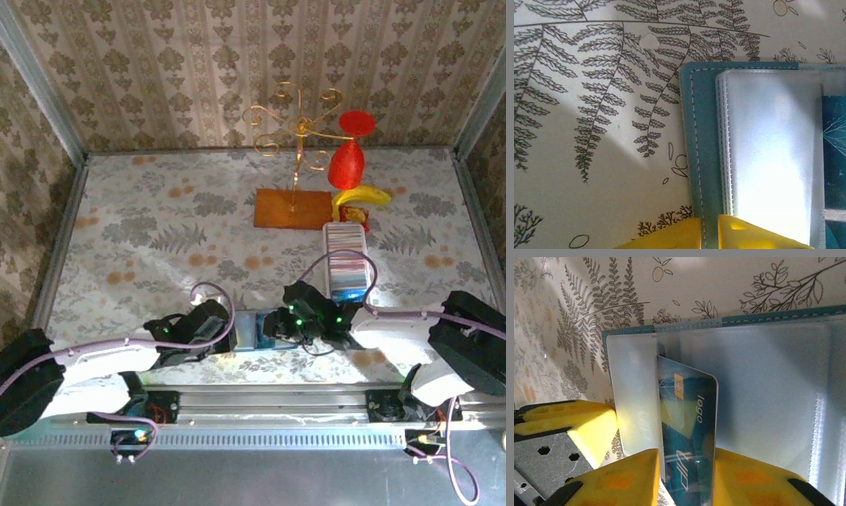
Sideways adjustment for the open card holder at (702, 149)?
-> left by 0.3 cm
How far in front of the tool tip does the open card holder at (702, 149) sit along the tool axis, ignoring sideways offset?
Options: 1.3 cm | 9.3 cm | 2.5 cm | 4.8 cm
-> 1.3 cm
